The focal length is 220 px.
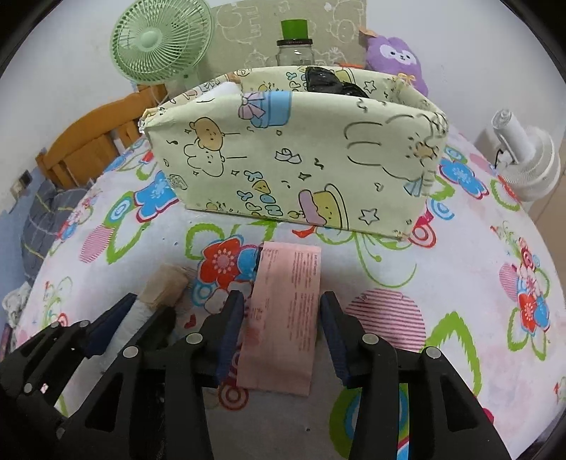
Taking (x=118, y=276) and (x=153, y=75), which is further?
(x=153, y=75)

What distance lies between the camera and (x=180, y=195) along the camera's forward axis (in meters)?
0.168

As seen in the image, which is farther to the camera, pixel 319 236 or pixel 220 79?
pixel 220 79

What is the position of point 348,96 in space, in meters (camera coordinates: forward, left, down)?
(0.081, -0.032, -0.068)

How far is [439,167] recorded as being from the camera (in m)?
0.202

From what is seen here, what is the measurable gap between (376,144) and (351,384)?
4.15 inches

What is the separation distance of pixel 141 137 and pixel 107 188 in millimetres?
199

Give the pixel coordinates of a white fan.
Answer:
(527, 156)

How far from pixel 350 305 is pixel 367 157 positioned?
0.084m

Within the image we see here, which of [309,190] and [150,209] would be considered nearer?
[309,190]

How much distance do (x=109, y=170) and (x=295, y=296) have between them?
1.333 ft

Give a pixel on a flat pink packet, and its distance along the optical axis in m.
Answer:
(283, 318), 0.112 m

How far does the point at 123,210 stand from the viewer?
207 mm

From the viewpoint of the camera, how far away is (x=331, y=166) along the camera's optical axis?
0.370 ft

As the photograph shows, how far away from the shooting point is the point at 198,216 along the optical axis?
0.179m

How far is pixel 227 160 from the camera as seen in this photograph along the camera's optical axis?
12.5 cm

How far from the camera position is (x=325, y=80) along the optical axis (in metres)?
0.147

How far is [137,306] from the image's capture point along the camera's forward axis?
110mm

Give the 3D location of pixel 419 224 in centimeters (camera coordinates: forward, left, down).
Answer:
(15.2, -11.2, -1.5)
